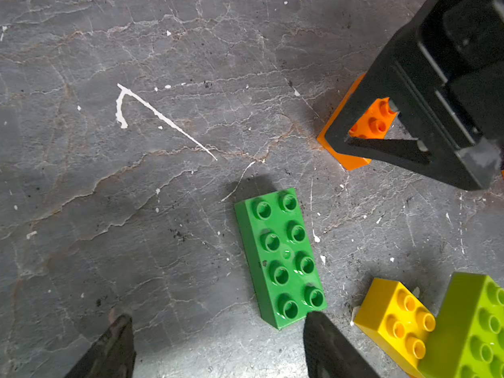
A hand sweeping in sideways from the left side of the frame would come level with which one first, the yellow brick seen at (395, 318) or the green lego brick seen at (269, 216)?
the green lego brick
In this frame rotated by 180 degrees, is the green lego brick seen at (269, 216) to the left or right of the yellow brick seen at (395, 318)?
right
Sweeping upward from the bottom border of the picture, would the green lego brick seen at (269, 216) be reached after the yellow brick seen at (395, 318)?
yes
